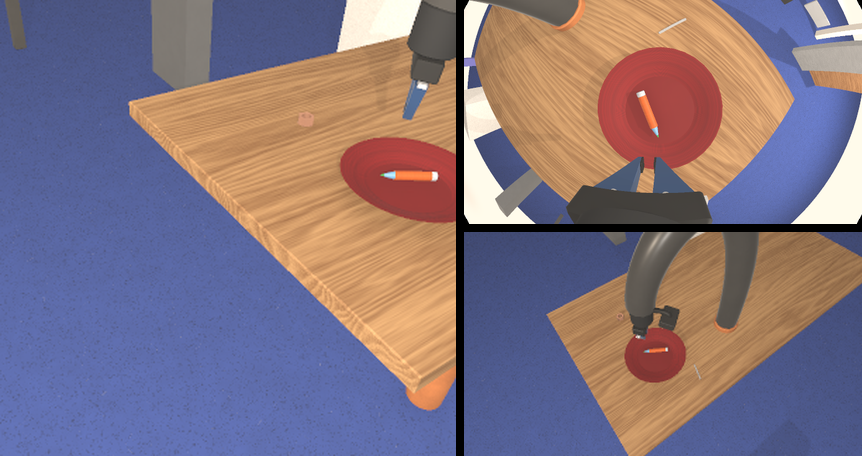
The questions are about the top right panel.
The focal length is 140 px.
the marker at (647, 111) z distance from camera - 22.9 centimeters
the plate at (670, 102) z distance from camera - 24.0 centimeters
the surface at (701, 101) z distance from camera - 23.4 centimeters
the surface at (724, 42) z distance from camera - 21.9 centimeters
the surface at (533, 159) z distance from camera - 28.2 centimeters
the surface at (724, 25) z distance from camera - 21.1 centimeters
